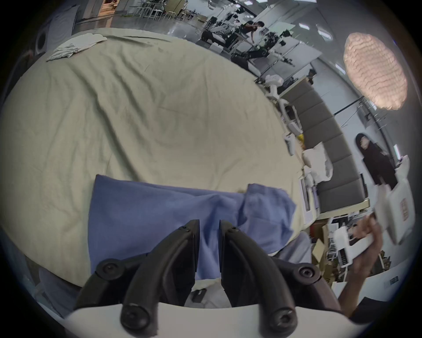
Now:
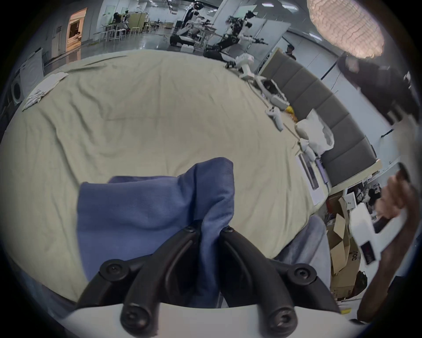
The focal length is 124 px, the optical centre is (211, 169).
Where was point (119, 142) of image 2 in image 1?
[175, 135]
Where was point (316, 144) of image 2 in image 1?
[316, 174]
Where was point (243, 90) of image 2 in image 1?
[268, 110]
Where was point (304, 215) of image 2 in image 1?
[296, 230]
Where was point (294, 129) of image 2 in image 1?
[301, 156]
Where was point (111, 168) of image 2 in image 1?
[168, 159]
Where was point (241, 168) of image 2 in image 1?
[262, 182]
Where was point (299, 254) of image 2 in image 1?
[287, 260]
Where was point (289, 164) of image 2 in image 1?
[292, 185]
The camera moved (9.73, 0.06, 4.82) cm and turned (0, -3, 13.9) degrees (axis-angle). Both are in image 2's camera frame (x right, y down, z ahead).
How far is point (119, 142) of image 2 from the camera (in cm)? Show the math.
Same point in image 1: (175, 135)
Lens distortion: too large to triangulate
Depth ≈ 18.7 cm
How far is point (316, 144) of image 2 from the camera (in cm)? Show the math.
Same point in image 1: (316, 174)
Lens distortion: too large to triangulate
Depth ≈ 51.7 cm
